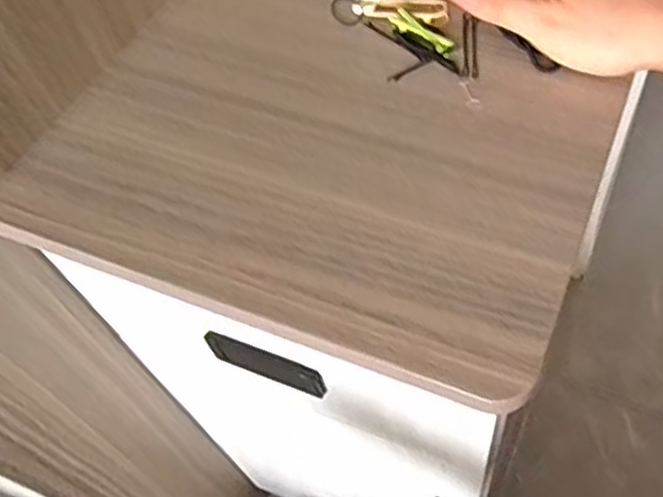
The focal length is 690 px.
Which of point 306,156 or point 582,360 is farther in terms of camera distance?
point 582,360

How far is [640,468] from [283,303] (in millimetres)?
813

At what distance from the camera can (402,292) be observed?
33.3cm

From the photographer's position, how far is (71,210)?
15.07 inches

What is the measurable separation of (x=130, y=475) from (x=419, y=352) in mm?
400

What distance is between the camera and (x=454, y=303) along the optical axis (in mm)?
326

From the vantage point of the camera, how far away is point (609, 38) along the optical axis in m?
0.356

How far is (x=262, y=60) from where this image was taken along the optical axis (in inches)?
16.83

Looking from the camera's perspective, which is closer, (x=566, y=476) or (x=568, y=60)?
(x=568, y=60)

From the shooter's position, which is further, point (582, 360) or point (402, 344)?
point (582, 360)

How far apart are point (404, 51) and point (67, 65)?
0.627 feet

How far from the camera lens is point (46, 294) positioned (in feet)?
1.509

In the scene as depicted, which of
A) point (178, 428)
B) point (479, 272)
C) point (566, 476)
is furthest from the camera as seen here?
point (566, 476)

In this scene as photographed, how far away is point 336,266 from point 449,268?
2.20 inches

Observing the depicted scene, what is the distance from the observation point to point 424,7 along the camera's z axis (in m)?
0.426

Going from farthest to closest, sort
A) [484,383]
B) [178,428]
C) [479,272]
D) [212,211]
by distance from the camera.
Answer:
[178,428]
[212,211]
[479,272]
[484,383]

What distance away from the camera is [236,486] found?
2.818ft

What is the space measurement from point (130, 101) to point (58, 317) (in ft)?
0.495

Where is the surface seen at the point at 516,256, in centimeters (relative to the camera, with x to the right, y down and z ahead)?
(9.2, 0.4, 33.5)

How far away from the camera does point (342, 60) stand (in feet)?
1.379

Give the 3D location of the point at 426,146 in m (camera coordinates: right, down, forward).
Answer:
(0.053, -0.057, 0.378)

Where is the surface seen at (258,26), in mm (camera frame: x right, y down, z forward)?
(-45, -140, 443)

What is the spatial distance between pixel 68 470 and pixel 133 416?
0.222ft
